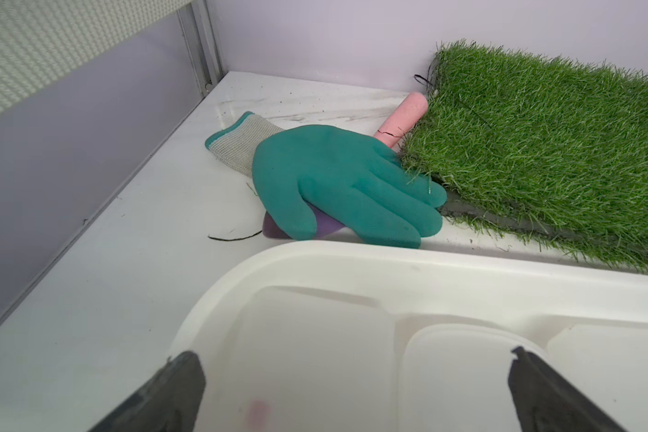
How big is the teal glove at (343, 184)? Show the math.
Real span ≈ 15.6 cm
Endpoints: (253, 178), (444, 192)
Span in the image = √((444 - 253)² + (192 - 178)²) = 192 px
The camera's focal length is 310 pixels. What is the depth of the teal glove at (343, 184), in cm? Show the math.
Depth = focal length · real span / span in the image = 310 · 15.6 / 192 = 25.2 cm
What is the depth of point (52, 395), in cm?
16.7
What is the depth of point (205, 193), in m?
0.273
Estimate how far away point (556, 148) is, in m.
0.302
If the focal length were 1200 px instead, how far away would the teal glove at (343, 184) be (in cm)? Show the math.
Depth = focal length · real span / span in the image = 1200 · 15.6 / 192 = 97.5 cm
